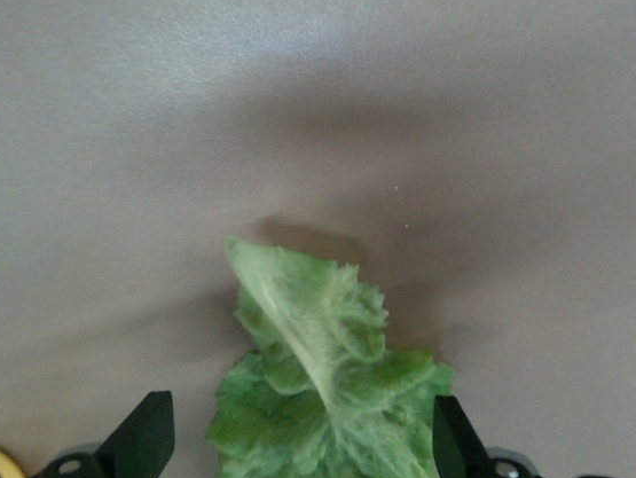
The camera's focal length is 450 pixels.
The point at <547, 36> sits 157 millimeters from the camera.
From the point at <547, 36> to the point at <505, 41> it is 15 millimeters.
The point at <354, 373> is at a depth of 188 millimeters.
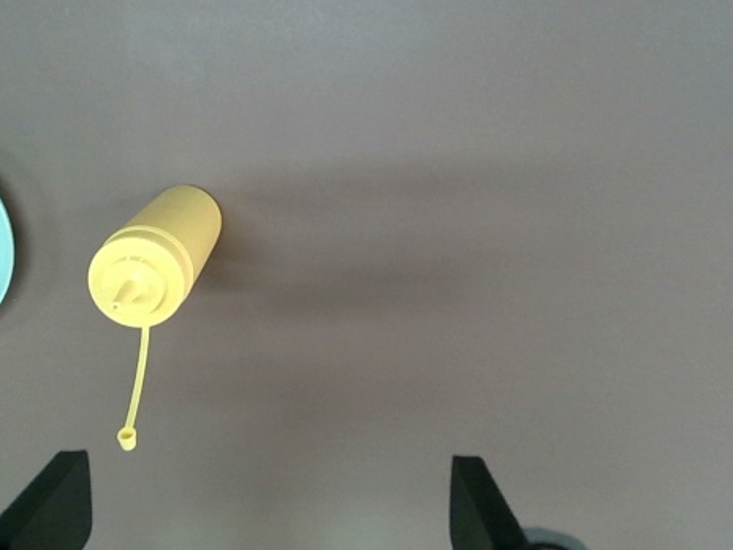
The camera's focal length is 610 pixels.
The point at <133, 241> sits 370 millimeters from the camera.
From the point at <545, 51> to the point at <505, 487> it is 426 millimeters.
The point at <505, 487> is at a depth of 650 millimeters.
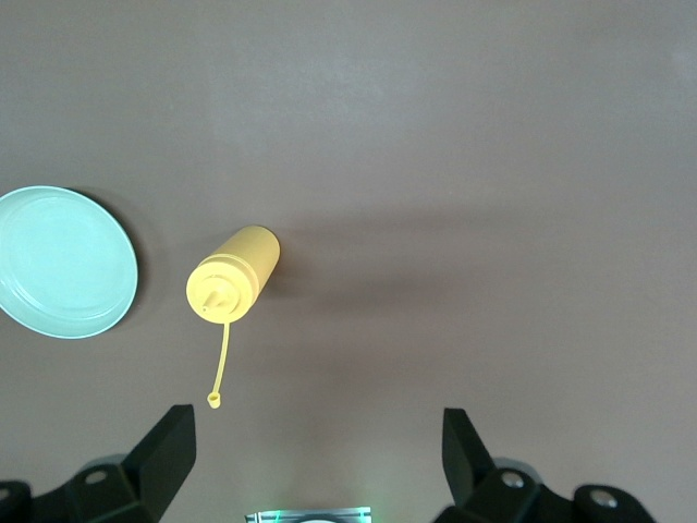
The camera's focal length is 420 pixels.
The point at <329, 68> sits 487 millimeters from the camera.
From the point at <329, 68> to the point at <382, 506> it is 640 millimeters.
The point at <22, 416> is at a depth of 612 millimeters.
